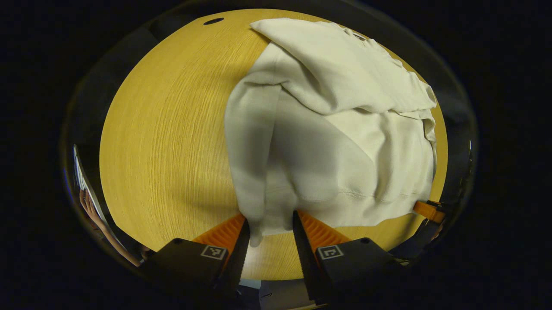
Question: What distance separates point column 312, row 144 from the camera?
Answer: 13.6 cm

Question: From the camera, how far is point column 330, row 169?
Answer: 14.2 cm

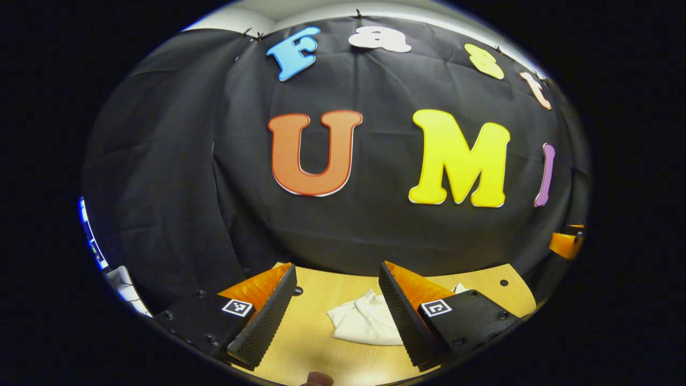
Question: What distance separates point column 230, row 210 from the camera?
Answer: 43.2 cm

Question: From the camera, how far is point column 407, row 94?
Answer: 27.6 cm

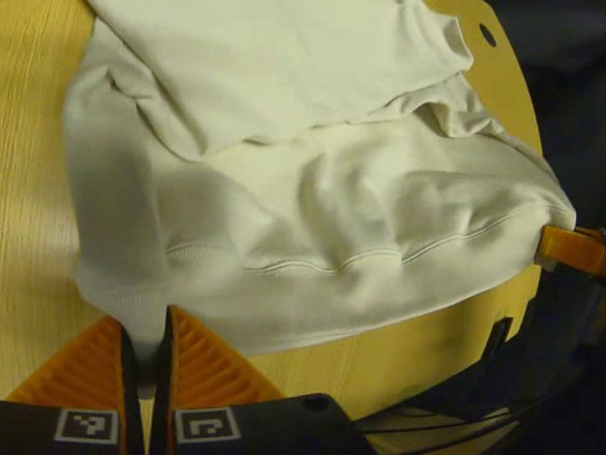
Question: What distance separates point column 244, row 407 from the camera?
Answer: 7.8 cm

Question: From the camera, how far is point column 274, row 15?
Answer: 20.7 cm

